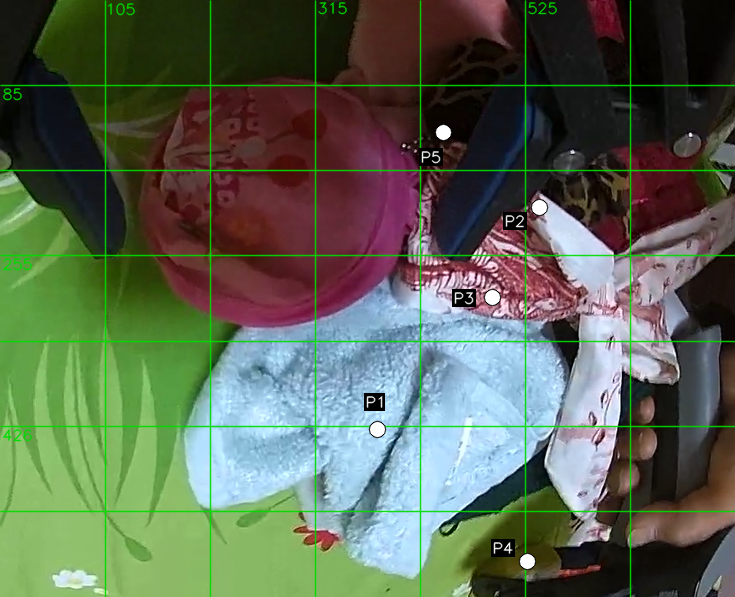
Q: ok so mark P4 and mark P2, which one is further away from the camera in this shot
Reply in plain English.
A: When mark P4 and mark P2 are compared by camera distance, the farther is mark P4.
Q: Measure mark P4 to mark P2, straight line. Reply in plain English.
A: The 3D distance between mark P4 and mark P2 comes to 10.7 inches.
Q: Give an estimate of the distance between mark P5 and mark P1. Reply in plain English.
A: Taking depth into account, mark P5 and mark P1 are 3.3 inches apart.
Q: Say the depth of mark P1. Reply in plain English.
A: The z-distance from the camera to mark P1 is 5.1 inches.
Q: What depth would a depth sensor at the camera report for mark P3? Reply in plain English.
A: In camera coordinates, mark P3 has a depth of 5.3 inches.
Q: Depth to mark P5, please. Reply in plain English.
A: Along the camera's viewing axis, mark P5 is 4.6 inches out.
